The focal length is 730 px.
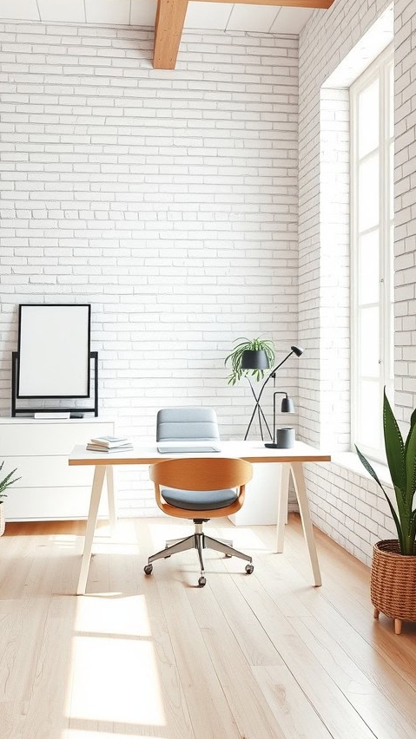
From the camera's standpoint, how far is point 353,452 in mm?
5011

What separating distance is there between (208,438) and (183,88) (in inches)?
109

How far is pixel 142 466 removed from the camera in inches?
219

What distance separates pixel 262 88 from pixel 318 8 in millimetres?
926

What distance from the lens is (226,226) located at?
218 inches

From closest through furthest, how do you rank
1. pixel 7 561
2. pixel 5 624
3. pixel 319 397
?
pixel 5 624 < pixel 7 561 < pixel 319 397

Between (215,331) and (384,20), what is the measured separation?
8.06ft

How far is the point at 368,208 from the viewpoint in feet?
15.4

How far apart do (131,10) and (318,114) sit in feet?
5.05

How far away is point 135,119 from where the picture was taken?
545 centimetres

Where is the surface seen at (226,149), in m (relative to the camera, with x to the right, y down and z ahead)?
(0.14, -1.69, 5.54)

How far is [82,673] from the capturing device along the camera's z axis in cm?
274

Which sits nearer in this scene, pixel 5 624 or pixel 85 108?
pixel 5 624

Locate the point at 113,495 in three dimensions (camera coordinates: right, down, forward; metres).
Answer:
(-0.62, 0.82, 4.73)

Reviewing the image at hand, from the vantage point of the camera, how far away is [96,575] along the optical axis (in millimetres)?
3976

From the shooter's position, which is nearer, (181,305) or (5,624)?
(5,624)

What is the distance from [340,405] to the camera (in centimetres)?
503

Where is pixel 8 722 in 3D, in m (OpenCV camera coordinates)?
(-0.65, 1.15, 2.37)

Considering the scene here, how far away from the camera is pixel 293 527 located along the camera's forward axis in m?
5.18

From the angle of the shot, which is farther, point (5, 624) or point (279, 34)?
point (279, 34)

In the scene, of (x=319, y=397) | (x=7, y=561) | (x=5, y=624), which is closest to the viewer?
(x=5, y=624)

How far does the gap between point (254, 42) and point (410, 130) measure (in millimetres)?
2485

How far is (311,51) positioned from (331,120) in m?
0.64
